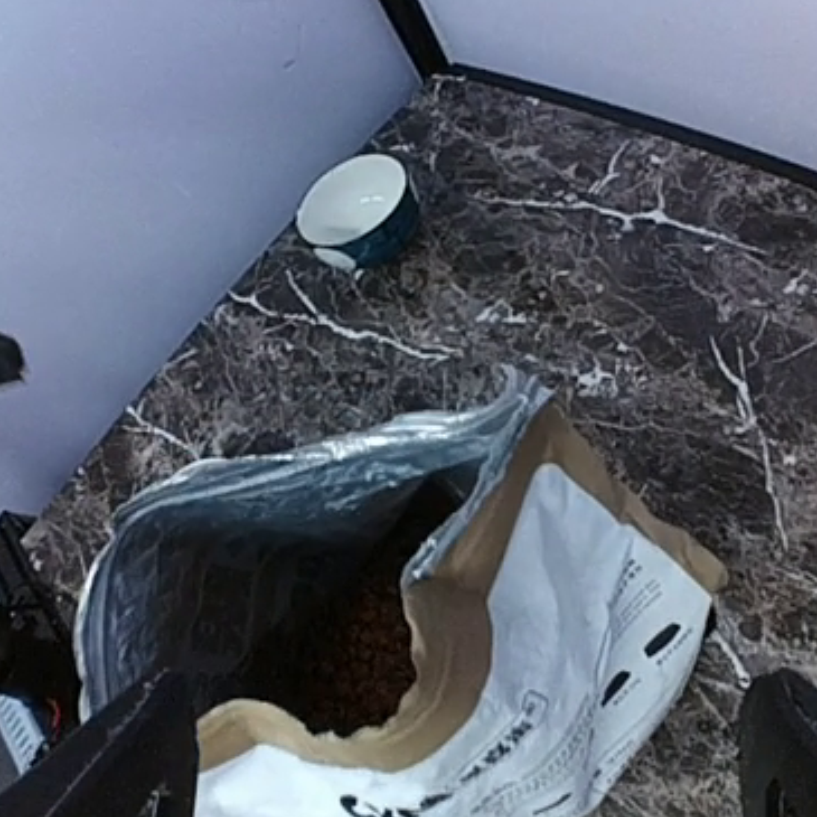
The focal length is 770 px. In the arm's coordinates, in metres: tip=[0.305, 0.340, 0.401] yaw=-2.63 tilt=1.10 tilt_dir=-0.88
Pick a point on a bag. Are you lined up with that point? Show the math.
Bag: pixel (553, 598)
Where the gripper would land if lowered vertically: (689, 780)
Offset right in the image ≈ -0.020 m
Offset up in the image ≈ 0.057 m
Image right, in the arm's axes = (cos(yaw), sin(yaw)) = (cos(-2.63), sin(-2.63)) = (-0.872, -0.490)
Image up, in the arm's axes = (-sin(yaw), cos(yaw)) = (0.490, -0.872)
Move = offset right × image right + offset up × image up = -0.020 × (-0.872, -0.490) + 0.057 × (0.490, -0.872) = (0.045, -0.040) m
Goal = tip + move = (0.305, 0.340) + (0.045, -0.040) = (0.350, 0.300) m
Distance to move = √(0.045² + (-0.040)²) = 0.060 m
Lined up (within 0.02 m)? 0.060 ≥ 0.02, so no
